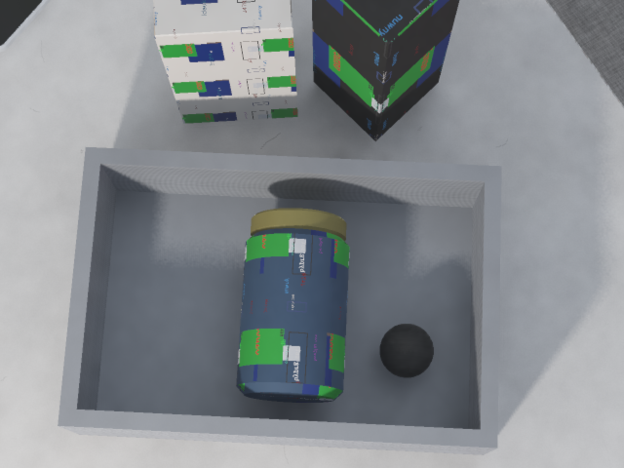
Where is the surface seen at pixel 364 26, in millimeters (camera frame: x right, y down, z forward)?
(33, -132, 775)

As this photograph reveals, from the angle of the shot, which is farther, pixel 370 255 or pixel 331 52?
pixel 370 255

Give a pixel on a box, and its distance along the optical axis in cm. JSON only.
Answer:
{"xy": [228, 58], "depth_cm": 83.2}

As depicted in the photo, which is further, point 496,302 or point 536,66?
point 536,66

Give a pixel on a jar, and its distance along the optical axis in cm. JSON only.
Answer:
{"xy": [293, 307], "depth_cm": 84.2}

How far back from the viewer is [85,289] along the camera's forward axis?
851mm

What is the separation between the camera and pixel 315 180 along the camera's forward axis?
2.913 ft

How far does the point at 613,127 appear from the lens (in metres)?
0.955

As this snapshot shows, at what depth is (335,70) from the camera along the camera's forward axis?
2.935 feet

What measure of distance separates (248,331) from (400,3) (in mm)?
252

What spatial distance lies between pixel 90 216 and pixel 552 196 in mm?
354

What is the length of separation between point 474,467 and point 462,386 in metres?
0.060

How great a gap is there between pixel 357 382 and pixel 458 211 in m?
0.154

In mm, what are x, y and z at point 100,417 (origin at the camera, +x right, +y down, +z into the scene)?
(-144, 126, 829)

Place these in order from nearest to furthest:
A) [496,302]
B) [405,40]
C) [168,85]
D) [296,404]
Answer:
1. [405,40]
2. [496,302]
3. [296,404]
4. [168,85]

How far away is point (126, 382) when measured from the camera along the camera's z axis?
0.907 m

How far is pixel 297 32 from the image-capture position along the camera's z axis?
976 millimetres

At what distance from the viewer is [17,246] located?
936mm

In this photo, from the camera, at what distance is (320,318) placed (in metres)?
0.845
